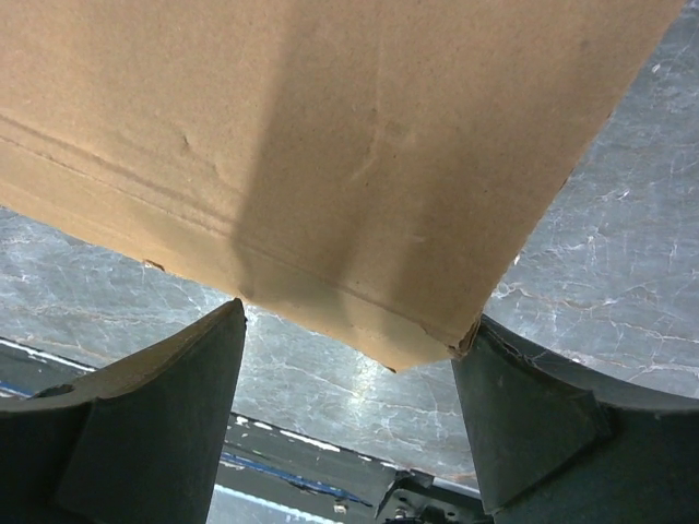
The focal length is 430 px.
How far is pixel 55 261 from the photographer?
10.57 inches

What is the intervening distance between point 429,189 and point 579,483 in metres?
0.063

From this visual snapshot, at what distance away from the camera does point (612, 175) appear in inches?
6.96

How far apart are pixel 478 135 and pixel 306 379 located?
232 millimetres

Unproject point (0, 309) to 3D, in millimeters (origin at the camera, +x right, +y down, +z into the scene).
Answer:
(-255, 34, 308)

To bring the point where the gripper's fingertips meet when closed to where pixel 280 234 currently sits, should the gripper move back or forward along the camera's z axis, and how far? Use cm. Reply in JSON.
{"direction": "back", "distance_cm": 3.9}

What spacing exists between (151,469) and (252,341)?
0.651ft

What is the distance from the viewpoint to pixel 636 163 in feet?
0.565

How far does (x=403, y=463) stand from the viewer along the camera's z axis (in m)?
0.325

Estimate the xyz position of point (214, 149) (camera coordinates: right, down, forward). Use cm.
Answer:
(-3.3, -2.8, 10.3)

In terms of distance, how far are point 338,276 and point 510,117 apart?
0.183ft

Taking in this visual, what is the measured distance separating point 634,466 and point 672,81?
0.157 meters

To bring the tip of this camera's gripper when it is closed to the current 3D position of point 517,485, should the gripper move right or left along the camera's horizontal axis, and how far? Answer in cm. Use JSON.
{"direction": "right", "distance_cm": 3.8}

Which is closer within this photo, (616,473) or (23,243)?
(616,473)

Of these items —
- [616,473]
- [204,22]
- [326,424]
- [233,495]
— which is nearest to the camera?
[616,473]

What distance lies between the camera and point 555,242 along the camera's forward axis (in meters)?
0.199

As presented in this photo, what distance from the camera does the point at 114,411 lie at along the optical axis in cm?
6.7

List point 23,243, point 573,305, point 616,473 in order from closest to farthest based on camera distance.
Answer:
point 616,473
point 573,305
point 23,243

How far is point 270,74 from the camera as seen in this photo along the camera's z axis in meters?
0.093

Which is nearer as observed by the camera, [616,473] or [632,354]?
[616,473]

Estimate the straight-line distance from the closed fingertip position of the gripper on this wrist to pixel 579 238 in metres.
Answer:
0.121

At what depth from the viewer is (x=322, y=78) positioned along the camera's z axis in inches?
3.58

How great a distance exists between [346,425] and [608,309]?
0.622 ft

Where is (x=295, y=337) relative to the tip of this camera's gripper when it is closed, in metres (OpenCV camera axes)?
(-0.032, 0.030, 0.118)

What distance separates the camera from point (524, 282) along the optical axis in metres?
0.214

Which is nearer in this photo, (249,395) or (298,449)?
(249,395)

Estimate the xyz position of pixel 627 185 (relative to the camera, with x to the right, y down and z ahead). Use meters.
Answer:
(0.117, -0.033, 0.178)
